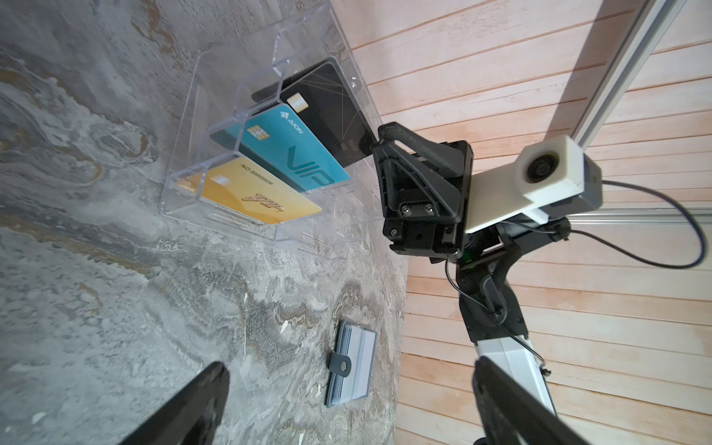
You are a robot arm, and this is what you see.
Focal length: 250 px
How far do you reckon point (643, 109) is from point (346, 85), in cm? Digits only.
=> 63
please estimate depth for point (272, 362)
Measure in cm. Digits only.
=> 23
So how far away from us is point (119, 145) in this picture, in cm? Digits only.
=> 13
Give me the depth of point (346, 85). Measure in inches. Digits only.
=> 6
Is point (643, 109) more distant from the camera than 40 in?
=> no
